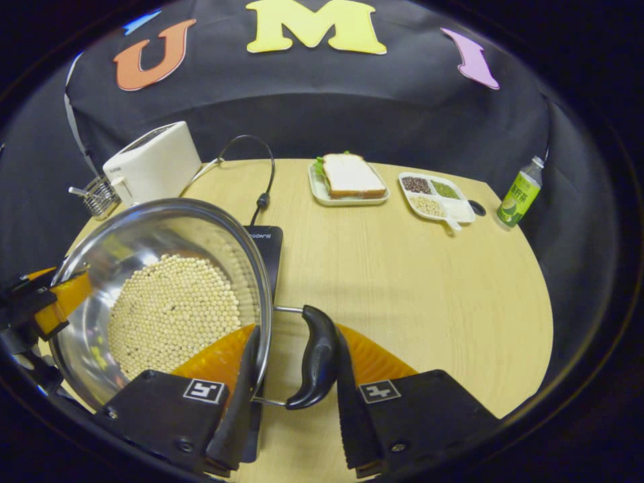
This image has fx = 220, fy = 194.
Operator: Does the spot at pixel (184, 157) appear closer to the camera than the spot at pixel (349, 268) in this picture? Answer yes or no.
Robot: no
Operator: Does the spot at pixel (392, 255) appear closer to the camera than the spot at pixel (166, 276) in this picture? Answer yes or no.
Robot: no
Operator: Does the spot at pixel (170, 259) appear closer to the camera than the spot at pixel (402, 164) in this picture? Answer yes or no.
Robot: yes
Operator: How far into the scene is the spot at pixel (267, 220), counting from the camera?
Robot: approx. 0.36 m
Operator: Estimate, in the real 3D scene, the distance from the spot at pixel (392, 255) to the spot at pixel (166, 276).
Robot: approx. 0.32 m
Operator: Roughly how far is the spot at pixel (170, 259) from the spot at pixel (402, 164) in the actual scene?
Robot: approx. 0.68 m
